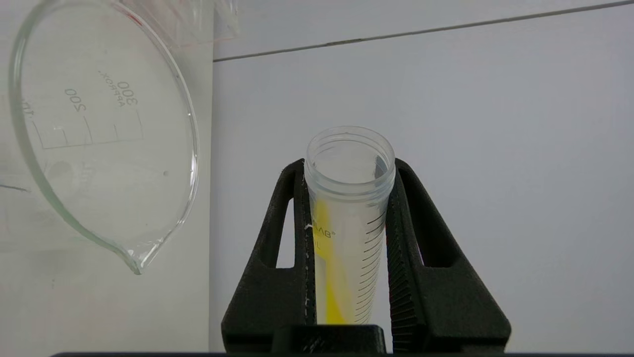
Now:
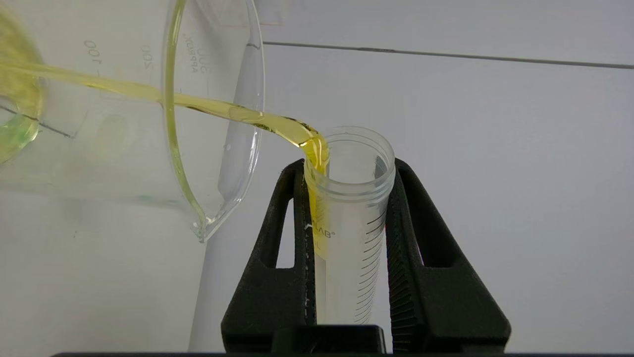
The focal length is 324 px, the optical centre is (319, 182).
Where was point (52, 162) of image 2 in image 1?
[13, 218]
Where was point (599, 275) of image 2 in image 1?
[611, 227]
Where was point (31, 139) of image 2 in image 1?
out of view
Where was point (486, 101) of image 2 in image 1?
[462, 72]
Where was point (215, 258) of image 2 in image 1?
[219, 278]
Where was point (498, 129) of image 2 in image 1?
[479, 97]
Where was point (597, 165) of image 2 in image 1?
[589, 114]
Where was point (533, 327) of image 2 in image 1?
[551, 293]
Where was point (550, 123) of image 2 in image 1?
[532, 81]
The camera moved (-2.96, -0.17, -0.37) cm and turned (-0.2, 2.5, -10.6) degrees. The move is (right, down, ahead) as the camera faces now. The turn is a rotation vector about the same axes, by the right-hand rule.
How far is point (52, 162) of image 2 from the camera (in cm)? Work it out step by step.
In image 1: (13, 218)
Lens distortion: small
Without the rotation = (13, 218) rotated by (0.2, -2.5, 10.6) degrees = (-16, 158)
Parallax in x = -16 - 52 = -68 px
Pixels from centre = -16 - 319 = -335 px
Depth = (focal length · move right - pixels from centre · move ahead) / parallax = (324 · (-2.96) - (-335) · (-0.37)) / (-68) = (-959.04 - 123.95) / (-68) = -1082.99 / (-68) = 15.9 cm
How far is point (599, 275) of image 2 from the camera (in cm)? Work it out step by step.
In image 1: (611, 227)
Lens distortion: small
Without the rotation = (611, 227) rotated by (0.2, -2.5, 10.6) degrees = (574, 274)
Parallax in x = 574 - 599 = -25 px
Pixels from centre = 574 - 319 = 255 px
Depth = (focal length · move right - pixels from centre · move ahead) / parallax = (324 · (-2.96) - 255 · (-0.37)) / (-25) = (-959.04 - (-94.35)) / (-25) = -864.69 / (-25) = 34.6 cm
